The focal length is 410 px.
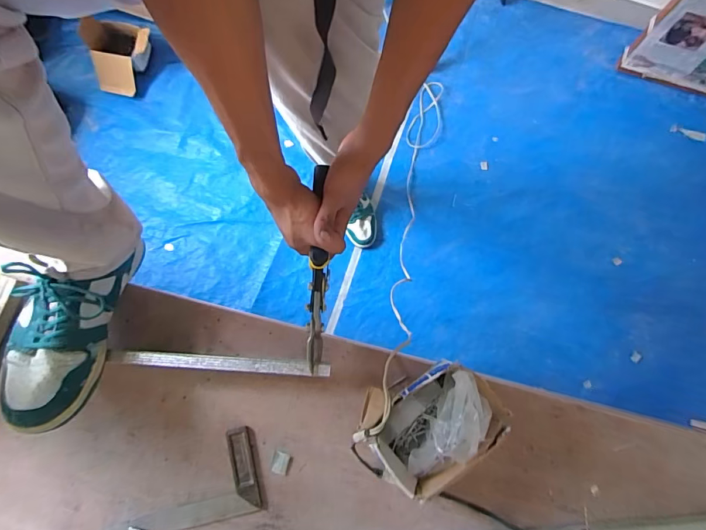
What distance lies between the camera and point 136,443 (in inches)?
21.42

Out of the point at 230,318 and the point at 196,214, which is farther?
the point at 196,214

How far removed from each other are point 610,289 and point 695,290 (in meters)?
0.245

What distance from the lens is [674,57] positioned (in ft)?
4.099

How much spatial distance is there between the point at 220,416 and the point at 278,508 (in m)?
0.136

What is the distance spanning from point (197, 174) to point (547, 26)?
1.303 metres

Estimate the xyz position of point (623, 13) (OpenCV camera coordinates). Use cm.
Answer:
(89.2, -82.8, 135.1)

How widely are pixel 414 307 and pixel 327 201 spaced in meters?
0.903

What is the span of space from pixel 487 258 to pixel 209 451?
0.988m

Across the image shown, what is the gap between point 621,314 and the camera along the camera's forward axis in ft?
3.988

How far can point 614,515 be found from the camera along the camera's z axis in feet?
1.600

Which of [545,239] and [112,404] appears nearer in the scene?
[112,404]

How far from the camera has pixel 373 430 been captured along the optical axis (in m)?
0.459

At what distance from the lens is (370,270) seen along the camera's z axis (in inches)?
50.20

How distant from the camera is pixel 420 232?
130.9 centimetres

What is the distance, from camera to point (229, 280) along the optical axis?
1307 mm

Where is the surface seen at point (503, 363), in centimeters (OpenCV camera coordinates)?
(44.1, 28.8, 119.1)

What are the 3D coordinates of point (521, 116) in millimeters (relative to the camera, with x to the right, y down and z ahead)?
(569, -497, 1379)

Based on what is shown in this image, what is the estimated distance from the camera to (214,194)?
1.349 metres

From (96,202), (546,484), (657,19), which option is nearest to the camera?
(96,202)

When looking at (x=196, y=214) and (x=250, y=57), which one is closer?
(x=250, y=57)

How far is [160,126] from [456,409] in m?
1.367

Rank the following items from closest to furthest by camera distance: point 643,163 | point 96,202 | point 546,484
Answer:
point 96,202 < point 546,484 < point 643,163
